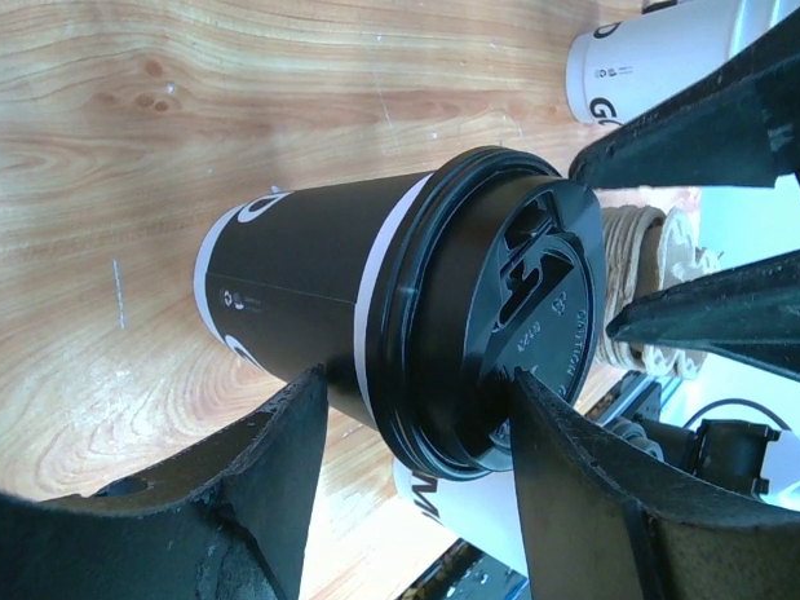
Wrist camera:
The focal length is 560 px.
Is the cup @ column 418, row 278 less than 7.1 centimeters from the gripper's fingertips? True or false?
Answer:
true
